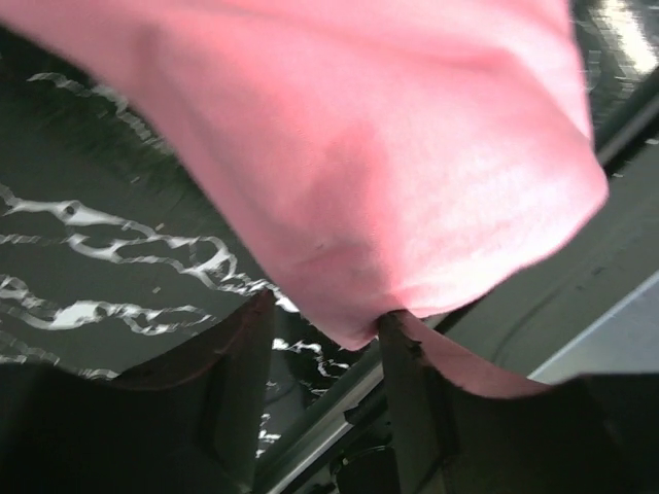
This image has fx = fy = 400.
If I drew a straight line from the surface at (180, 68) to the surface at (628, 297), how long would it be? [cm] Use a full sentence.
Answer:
The distance of the surface at (180, 68) from the surface at (628, 297) is about 35.8 cm.
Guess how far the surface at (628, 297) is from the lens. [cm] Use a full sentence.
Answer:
The distance from the camera to the surface at (628, 297) is 31.7 cm.
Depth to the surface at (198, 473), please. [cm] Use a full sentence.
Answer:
The estimated depth of the surface at (198, 473) from the camera is 7.0 cm.
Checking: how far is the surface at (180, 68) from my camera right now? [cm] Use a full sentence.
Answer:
The range from the camera to the surface at (180, 68) is 11.0 cm.
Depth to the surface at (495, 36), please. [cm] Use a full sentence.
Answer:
The distance from the camera to the surface at (495, 36) is 14.2 cm.
